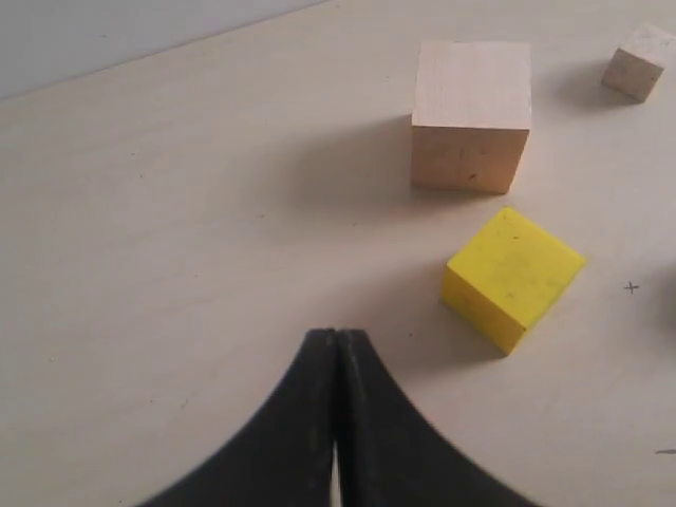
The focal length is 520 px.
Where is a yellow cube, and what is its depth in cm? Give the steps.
Pixel: (514, 275)
Edge pixels: (469, 242), (549, 309)
Size in pixels = sqrt((549 - 469)^2 + (309 - 242)^2) = 104 px
True size ≈ 5.8 cm
Distance from the camera = focal length * true size / size in pixels = 520 * 5.8 / 104 = 29.0 cm
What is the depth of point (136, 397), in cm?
36.9
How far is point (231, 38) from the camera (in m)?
0.536
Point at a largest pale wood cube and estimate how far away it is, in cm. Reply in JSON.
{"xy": [472, 115], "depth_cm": 35.2}
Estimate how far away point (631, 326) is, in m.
0.354
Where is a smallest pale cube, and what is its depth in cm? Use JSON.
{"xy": [641, 62], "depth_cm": 41.8}
